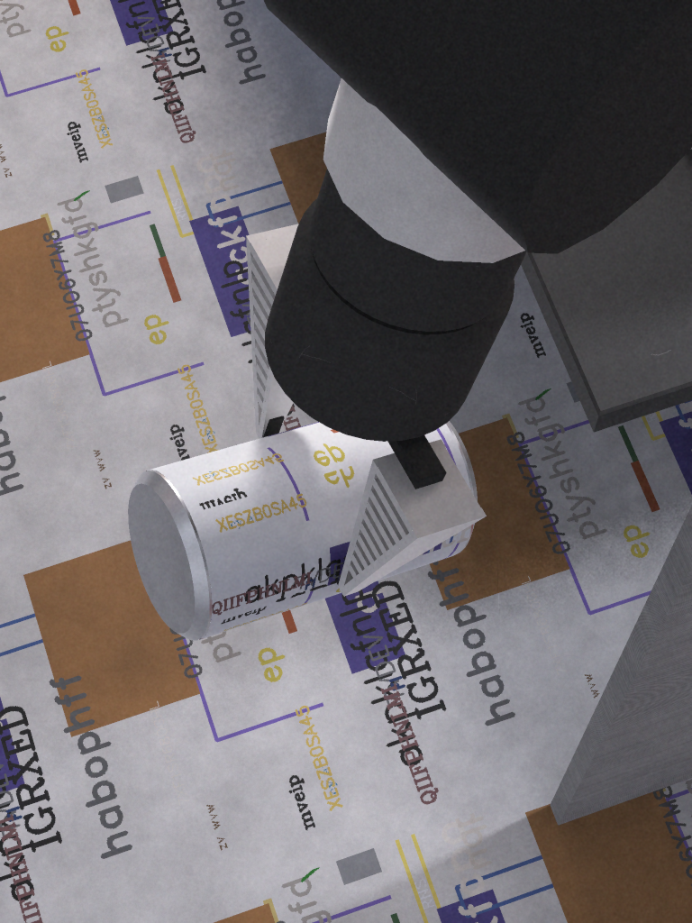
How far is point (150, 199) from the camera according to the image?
76.22 inches

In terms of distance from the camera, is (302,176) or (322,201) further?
(302,176)

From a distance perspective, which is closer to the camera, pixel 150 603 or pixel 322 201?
pixel 322 201

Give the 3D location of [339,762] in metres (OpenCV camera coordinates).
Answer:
(-0.006, 0.281, 1.708)

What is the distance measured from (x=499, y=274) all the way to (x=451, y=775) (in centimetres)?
120.6

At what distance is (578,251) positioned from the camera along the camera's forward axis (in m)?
1.17

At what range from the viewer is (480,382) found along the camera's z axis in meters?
1.85

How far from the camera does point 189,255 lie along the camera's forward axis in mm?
1910

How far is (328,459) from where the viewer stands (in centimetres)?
68.2

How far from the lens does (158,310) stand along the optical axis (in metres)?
1.89

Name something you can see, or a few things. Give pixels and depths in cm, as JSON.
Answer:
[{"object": "can", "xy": [260, 525], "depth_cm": 66.2}]

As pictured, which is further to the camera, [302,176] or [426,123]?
[302,176]

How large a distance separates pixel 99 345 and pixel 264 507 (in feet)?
4.05

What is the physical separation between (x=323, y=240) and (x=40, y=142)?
4.813ft

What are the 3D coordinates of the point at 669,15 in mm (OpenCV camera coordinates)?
(77, -105, 432)

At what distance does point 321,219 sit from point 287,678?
1214 millimetres

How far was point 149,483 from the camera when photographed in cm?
67.1

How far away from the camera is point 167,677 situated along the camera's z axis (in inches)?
68.50
